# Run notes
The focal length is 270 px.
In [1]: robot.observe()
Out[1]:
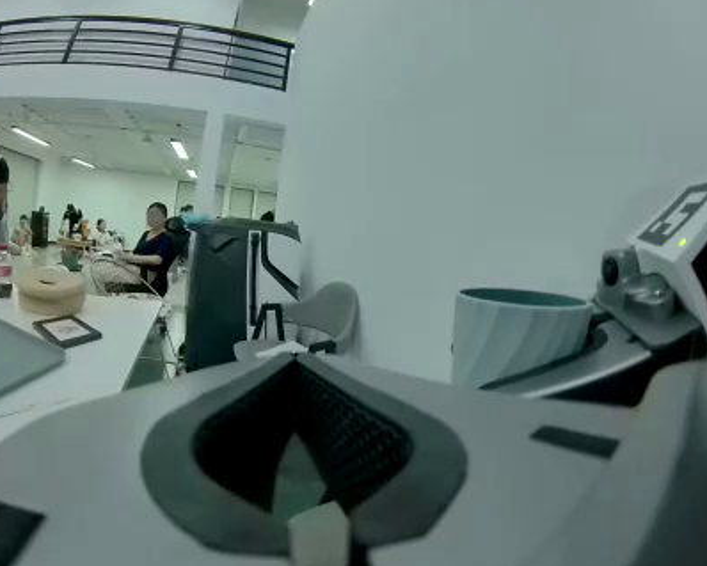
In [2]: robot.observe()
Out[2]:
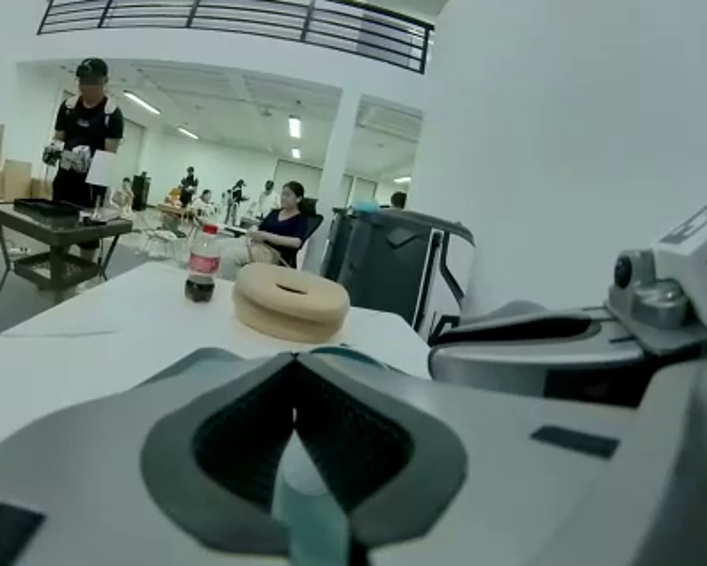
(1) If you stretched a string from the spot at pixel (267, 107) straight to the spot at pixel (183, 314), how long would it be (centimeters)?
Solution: ~449.8 centimetres
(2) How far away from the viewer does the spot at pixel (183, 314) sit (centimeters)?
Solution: ~43.2 centimetres
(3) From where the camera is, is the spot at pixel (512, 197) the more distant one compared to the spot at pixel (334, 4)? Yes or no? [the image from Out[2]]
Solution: No
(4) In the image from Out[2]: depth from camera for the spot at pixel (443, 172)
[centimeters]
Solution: ~222.7 centimetres
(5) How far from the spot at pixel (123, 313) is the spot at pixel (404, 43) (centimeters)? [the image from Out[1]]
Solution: ~154.8 centimetres
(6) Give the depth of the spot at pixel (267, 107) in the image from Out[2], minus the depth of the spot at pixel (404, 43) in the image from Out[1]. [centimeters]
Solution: 270.2 centimetres
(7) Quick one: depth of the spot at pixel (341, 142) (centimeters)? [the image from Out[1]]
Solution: ~151.1 centimetres
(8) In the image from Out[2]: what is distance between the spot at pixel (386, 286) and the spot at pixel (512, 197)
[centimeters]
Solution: ~90.6 centimetres
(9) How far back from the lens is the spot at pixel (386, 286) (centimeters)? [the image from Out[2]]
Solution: ~141.1 centimetres
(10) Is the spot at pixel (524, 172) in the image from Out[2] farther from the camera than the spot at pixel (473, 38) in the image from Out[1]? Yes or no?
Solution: Yes
